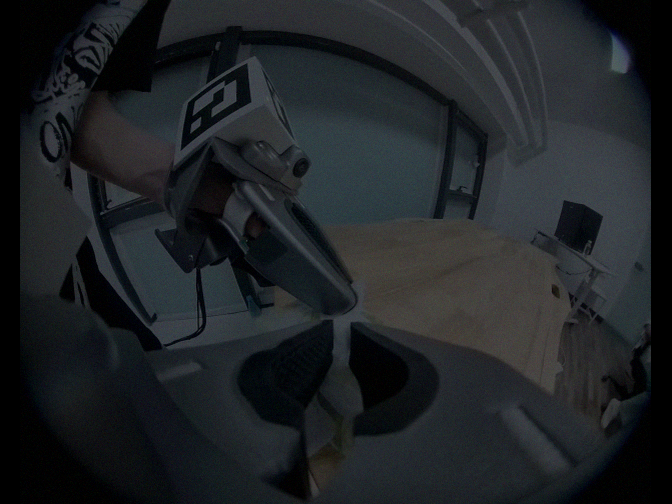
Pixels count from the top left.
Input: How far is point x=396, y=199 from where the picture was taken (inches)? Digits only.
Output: 45.3
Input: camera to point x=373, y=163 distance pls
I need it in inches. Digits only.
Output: 36.9
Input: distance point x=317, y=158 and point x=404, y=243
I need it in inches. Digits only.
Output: 28.0
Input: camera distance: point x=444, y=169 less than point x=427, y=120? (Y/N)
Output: N.
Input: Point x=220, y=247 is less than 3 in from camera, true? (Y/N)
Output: N.
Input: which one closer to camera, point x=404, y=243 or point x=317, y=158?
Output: point x=404, y=243
